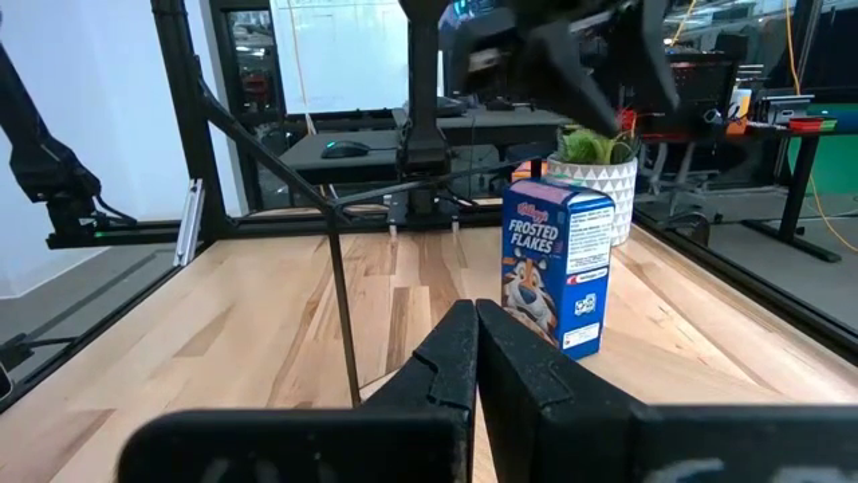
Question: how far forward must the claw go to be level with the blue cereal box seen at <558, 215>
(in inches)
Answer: About 7.0 in

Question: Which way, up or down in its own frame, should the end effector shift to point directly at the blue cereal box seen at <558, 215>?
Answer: Down

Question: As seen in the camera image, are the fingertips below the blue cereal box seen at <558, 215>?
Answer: Yes

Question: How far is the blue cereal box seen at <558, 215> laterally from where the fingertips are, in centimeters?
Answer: 6.7 cm to the right

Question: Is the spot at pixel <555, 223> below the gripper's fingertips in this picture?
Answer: No

